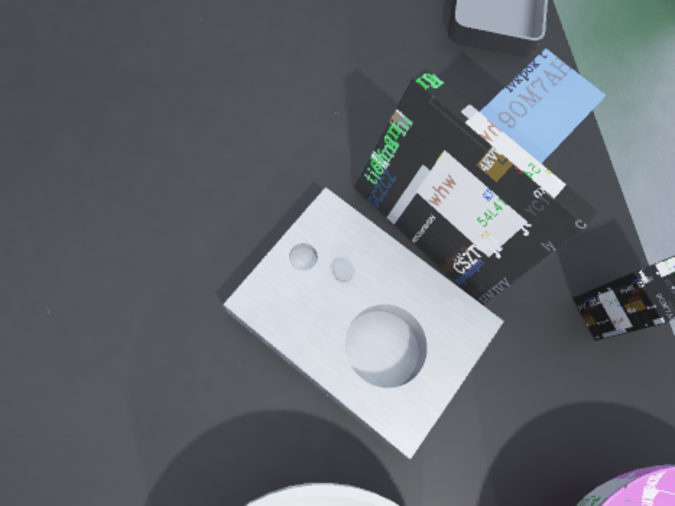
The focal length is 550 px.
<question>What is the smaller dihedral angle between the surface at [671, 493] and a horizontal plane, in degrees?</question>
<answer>54°</answer>
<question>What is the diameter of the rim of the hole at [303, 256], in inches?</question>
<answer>0.7 inches</answer>
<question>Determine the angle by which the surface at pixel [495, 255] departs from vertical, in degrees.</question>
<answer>16°</answer>
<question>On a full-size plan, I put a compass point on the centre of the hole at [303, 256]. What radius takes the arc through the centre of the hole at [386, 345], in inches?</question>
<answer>2.8 inches</answer>
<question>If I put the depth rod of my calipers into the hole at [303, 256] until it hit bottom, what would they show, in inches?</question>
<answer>0.4 inches</answer>
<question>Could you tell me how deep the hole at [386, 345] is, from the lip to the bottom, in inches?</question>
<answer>0.9 inches</answer>
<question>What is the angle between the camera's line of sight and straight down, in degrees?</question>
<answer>17°</answer>
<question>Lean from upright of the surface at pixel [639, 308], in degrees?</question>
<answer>0°</answer>
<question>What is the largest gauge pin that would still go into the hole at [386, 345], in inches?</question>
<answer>1.9 inches</answer>
